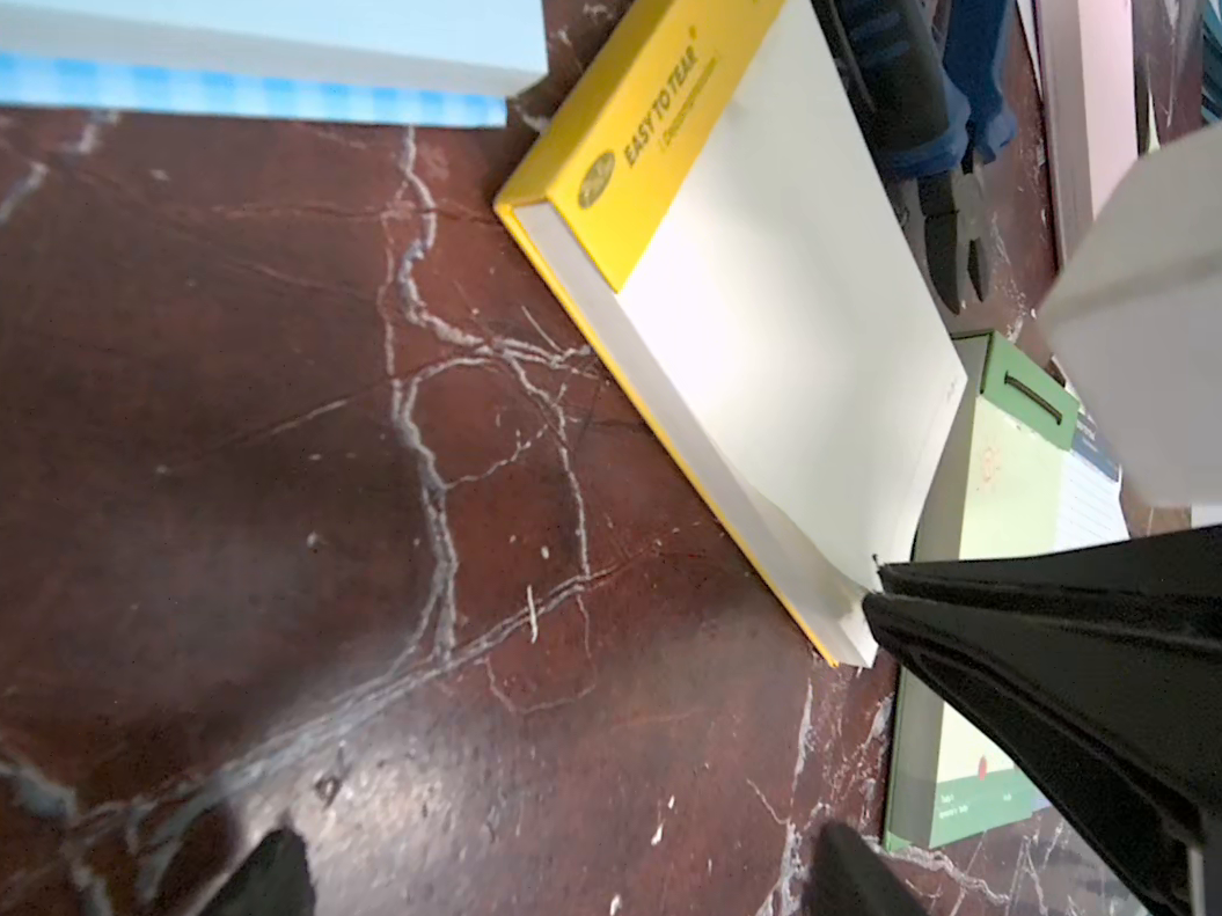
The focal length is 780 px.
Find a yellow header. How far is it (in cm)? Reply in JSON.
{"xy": [615, 151], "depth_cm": 13.0}
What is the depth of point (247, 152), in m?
0.10
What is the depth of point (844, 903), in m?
0.08
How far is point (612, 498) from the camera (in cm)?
14.9
